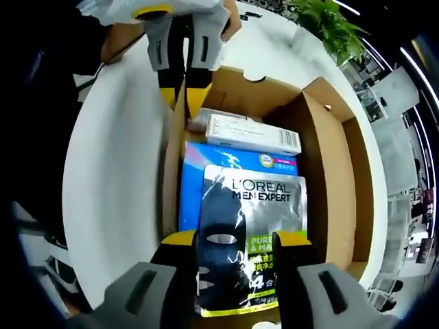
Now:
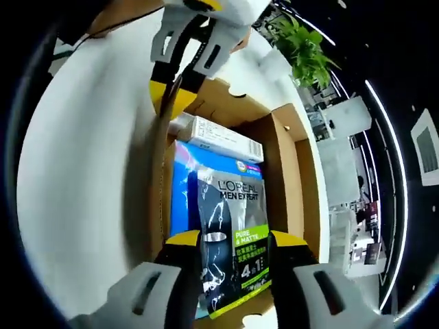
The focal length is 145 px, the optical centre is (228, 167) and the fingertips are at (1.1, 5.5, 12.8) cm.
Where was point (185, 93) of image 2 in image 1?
[194, 91]
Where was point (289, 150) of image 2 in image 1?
[333, 133]
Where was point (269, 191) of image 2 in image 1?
[311, 188]
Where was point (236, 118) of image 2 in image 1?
[267, 105]
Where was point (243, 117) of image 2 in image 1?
[274, 102]
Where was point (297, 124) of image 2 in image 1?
[337, 101]
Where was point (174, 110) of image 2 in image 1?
[189, 109]
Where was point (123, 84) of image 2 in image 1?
[147, 96]
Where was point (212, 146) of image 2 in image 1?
[233, 142]
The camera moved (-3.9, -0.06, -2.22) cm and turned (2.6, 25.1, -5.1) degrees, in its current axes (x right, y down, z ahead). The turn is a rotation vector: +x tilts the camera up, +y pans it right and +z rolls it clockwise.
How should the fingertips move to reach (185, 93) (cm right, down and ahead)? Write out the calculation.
In image 1: (194, 91)
Lens distortion: significant, but it mostly cancels in the depth
Corrected for the turn = (194, 91) rotated by (-2.6, -25.1, 5.1) degrees = (125, 77)
Parallax in x = 125 − 185 = -60 px
Pixels from centre = 125 − 228 = -103 px
Depth = (focal length × move right − pixels from centre × move ahead) / parallax = (145 × (-3.9) − (-103) × (-2.22)) / (-60) = (-565.5 − 228.66) / (-60) = -794.16 / (-60) = 13.2 cm
Right of the camera ≈ -4.5 cm
Down from the camera ≈ -7.7 cm
Offset = (right, down, depth) − fingertips = (-4.5, -7.7, 13.2) − (1.1, 5.5, 12.8) = (-5.6, -13.2, 0.4) cm
Between the fingers? no
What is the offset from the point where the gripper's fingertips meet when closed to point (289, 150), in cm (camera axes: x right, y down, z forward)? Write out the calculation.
In image 1: (333, 133)
Lens distortion: too large to triangulate
Estimated depth ≈ 26.2 cm
Right of the camera ≈ 11.7 cm
Down from the camera ≈ -3.3 cm
Offset = (right, down, depth) − fingertips = (11.7, -3.3, 26.2) − (1.1, 5.5, 12.8) = (10.6, -8.8, 13.4) cm
Between the fingers? no
